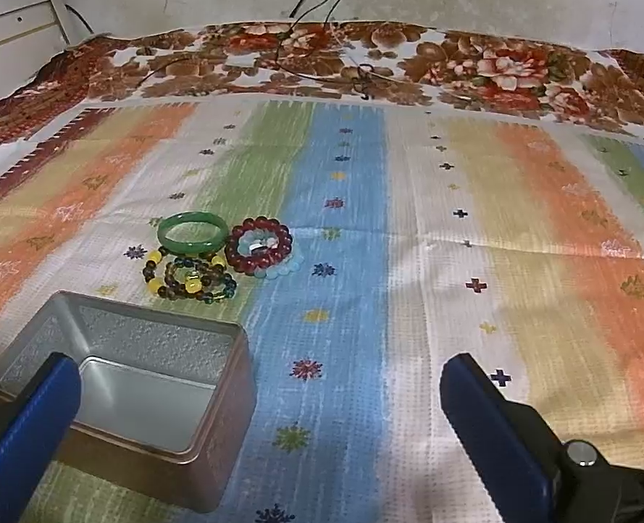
Query: Can you tell how far the surface at 391,387 is from the camera? Reply in plain English.
Result: Approximately 29.6 centimetres.
Query: Could you estimate how far the surface at 319,140 is from the camera? Reply in plain English.
Result: 63.3 centimetres.
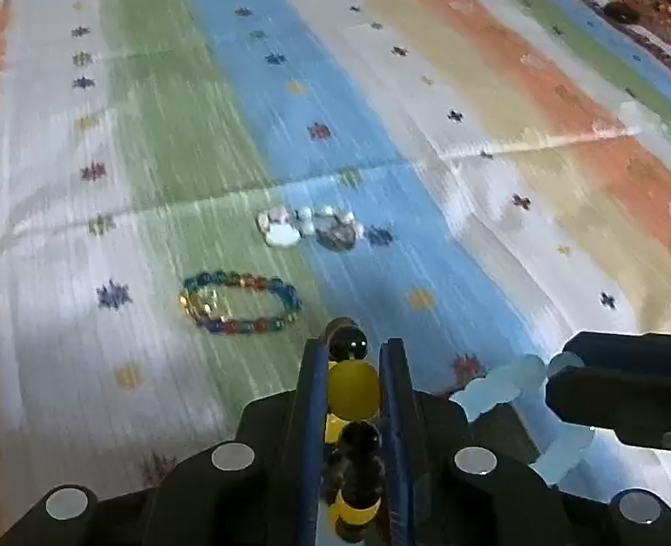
Query: Can you tell how far the surface at 559,210 is from the camera? Reply in plain English.
Result: Approximately 43.8 centimetres.
Query: Could you estimate how far the surface at 199,507 is from the camera? Reply in plain English.
Result: 7.1 centimetres.
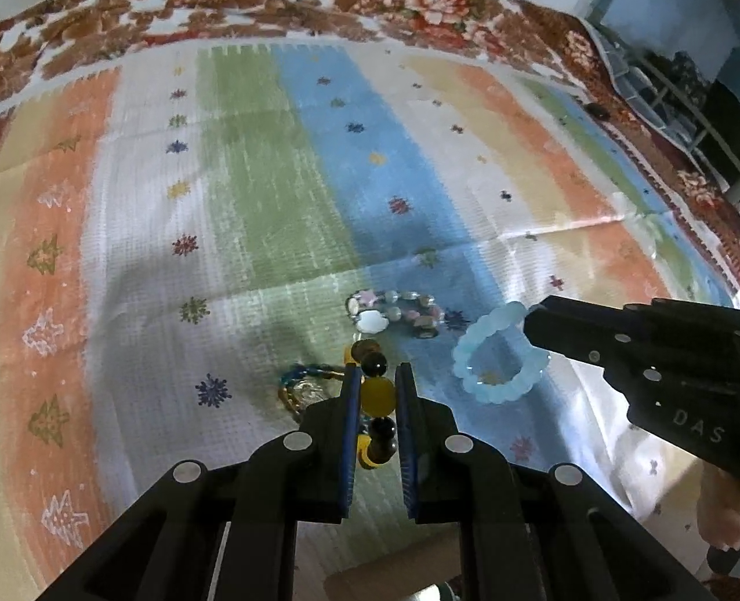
Query: Can you tell how far the surface at 246,117 is from the camera? Reply in plain English.
Result: Approximately 32.7 centimetres.
Query: Could you estimate how far the surface at 500,160 is from the camera? Reply in plain English.
Result: 40.8 centimetres.
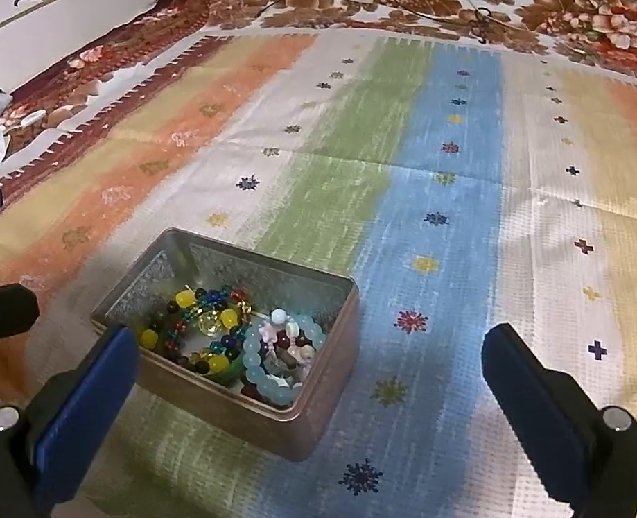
Query: Can you tell how far the surface at 570,281 is from the camera? Reply in plain English.
Result: Approximately 30.2 centimetres.
Query: Could you estimate how far the surface at 631,312 is from the camera? Reply in plain English.
Result: 27.1 centimetres.
